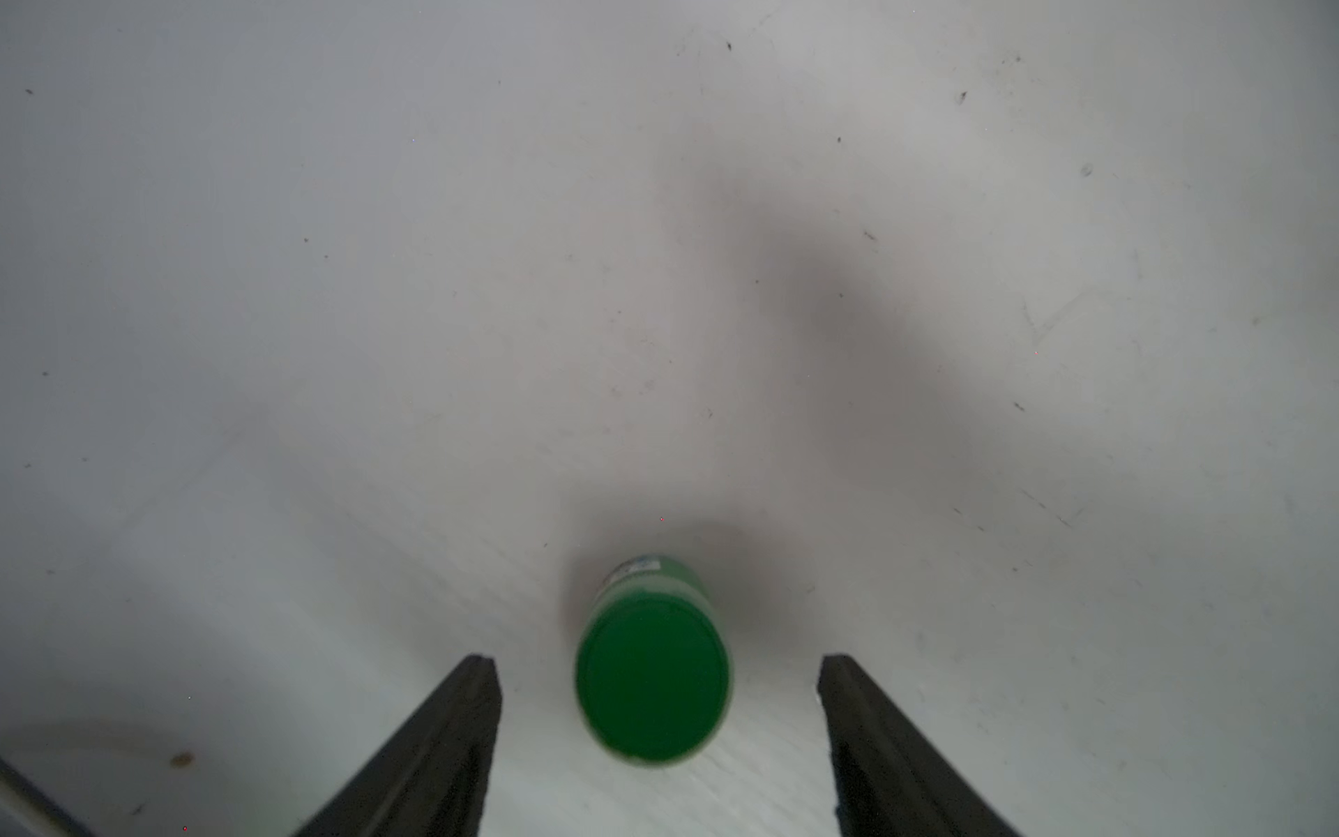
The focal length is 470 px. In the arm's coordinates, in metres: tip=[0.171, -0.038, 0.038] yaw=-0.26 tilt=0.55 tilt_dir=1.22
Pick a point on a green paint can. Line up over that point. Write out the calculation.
Green paint can: at (653, 655)
Where the gripper would land: (661, 673)
Error right in the image ≈ -0.002 m
Error up in the image ≈ 0.005 m
Image right, in the arm's axes = (cos(yaw), sin(yaw)) = (cos(-0.26), sin(-0.26)) = (0.966, -0.257)
Image up, in the arm's axes = (-sin(yaw), cos(yaw)) = (0.257, 0.966)
Move = error right × image right + error up × image up = -0.002 × (0.966, -0.257) + 0.005 × (0.257, 0.966) = (-0.001, 0.005) m
Target = tip + move = (0.171, -0.038) + (-0.001, 0.005) = (0.170, -0.033) m
Length of the move = √((-0.001)² + 0.005²) = 0.005 m
Already lined up (within 0.02 m)? 0.005 < 0.02, so yes
